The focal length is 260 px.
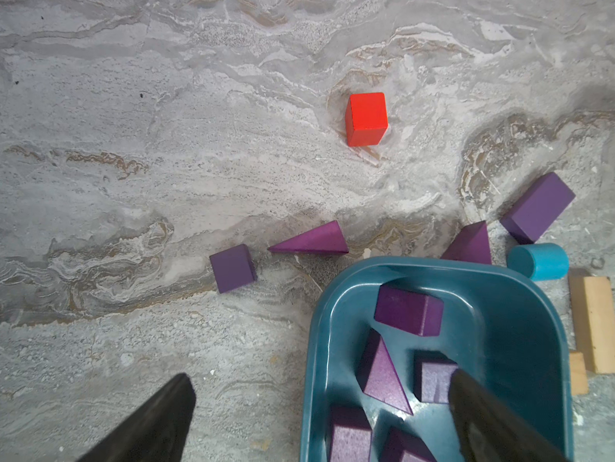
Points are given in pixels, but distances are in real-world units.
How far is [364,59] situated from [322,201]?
13.6 cm

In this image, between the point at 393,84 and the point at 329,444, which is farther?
the point at 393,84

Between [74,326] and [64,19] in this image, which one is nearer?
[74,326]

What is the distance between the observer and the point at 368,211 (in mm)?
229

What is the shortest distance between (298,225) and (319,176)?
4.6 centimetres

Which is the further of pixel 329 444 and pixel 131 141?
pixel 131 141

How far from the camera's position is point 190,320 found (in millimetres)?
218

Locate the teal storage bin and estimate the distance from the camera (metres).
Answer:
(517, 275), 0.159 metres

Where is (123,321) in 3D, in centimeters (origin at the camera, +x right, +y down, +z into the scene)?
(-15.0, 6.9, 21.8)

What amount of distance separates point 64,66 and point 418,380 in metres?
0.40

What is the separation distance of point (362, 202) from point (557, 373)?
0.17m

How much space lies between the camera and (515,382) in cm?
18.3

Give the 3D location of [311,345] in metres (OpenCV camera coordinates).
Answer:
(0.003, 0.064, 0.152)

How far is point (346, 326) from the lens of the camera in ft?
0.70

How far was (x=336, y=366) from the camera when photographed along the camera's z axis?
0.686 ft

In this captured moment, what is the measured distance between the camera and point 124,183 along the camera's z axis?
0.23m

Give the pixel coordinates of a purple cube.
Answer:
(234,267)

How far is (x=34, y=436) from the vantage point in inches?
8.18

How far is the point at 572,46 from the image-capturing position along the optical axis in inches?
9.80
